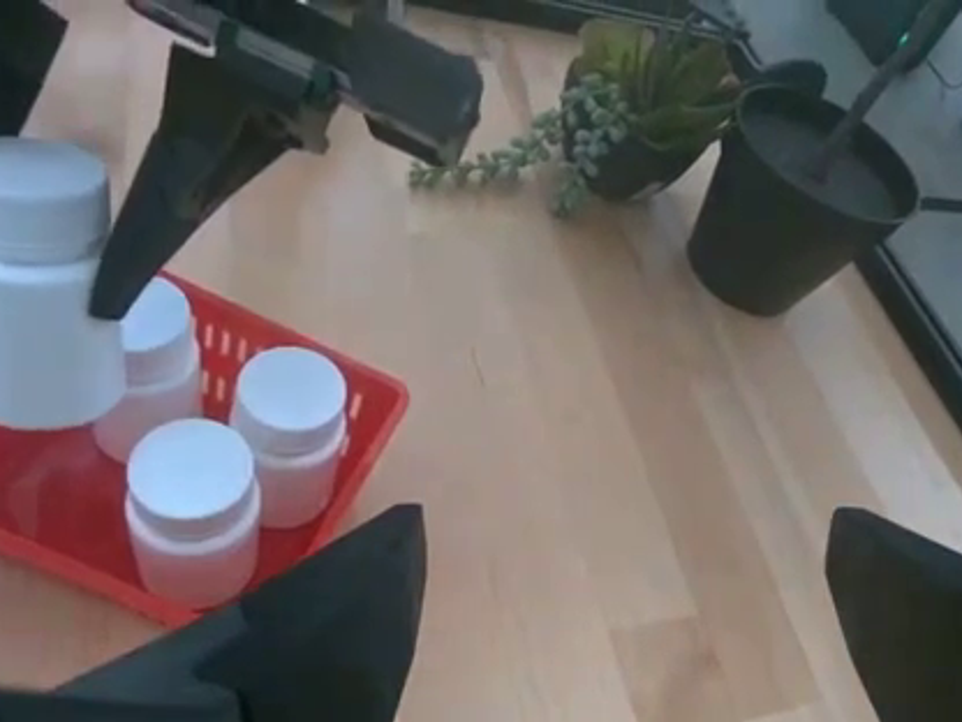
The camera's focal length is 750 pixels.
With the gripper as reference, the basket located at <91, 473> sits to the left.
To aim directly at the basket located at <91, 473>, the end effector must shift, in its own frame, down.
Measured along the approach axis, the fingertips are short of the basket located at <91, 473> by 161 mm.
